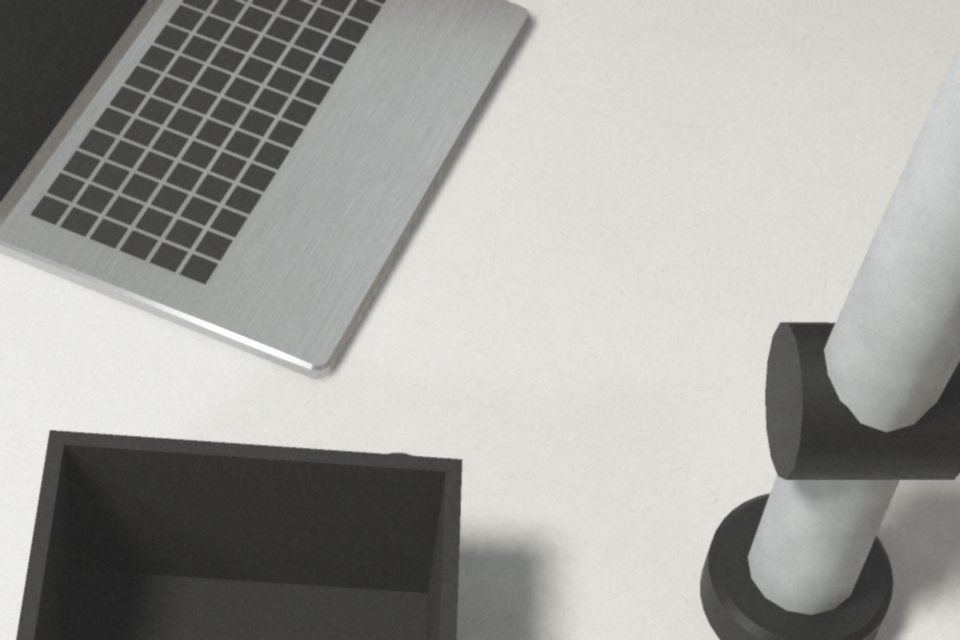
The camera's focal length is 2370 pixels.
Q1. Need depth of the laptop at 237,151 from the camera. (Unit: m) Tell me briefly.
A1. 1.40 m, roughly.

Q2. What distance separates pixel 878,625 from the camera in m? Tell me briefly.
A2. Roughly 1.23 m.

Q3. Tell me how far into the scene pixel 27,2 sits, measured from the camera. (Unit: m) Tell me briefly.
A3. Around 1.37 m.

